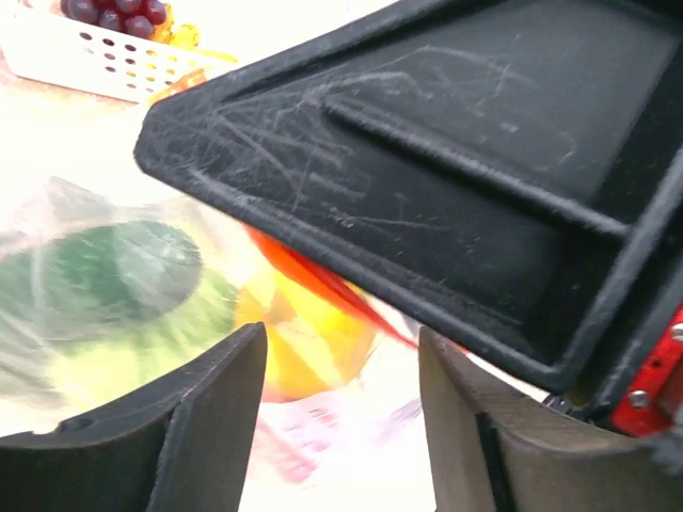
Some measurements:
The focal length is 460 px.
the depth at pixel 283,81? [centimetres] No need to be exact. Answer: 8 cm
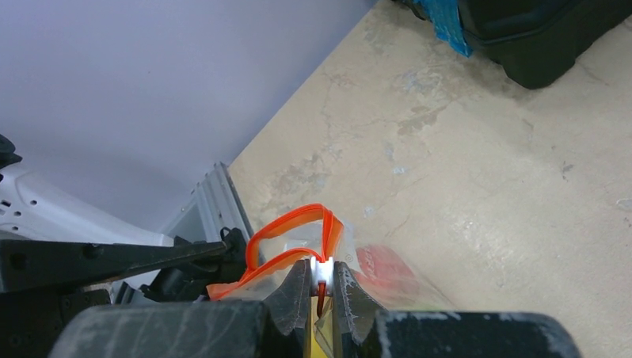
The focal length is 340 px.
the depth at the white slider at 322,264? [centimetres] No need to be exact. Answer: 14 cm
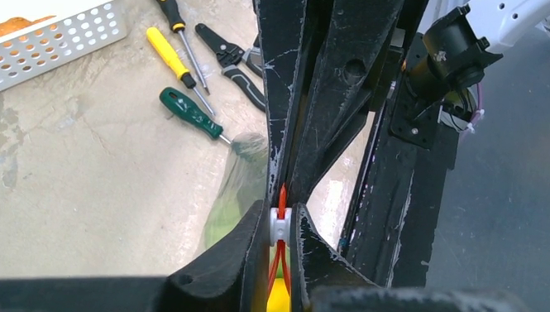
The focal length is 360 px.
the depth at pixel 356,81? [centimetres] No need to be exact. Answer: 13 cm
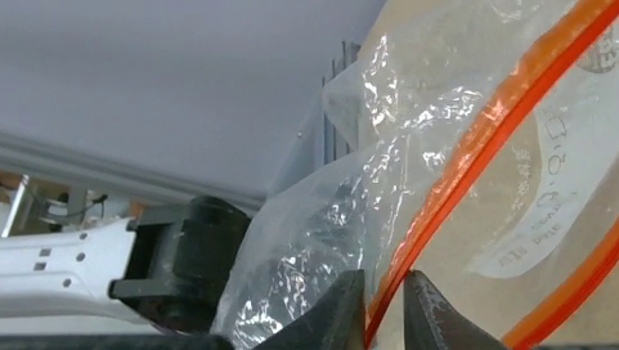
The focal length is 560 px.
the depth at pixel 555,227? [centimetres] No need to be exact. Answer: 23 cm
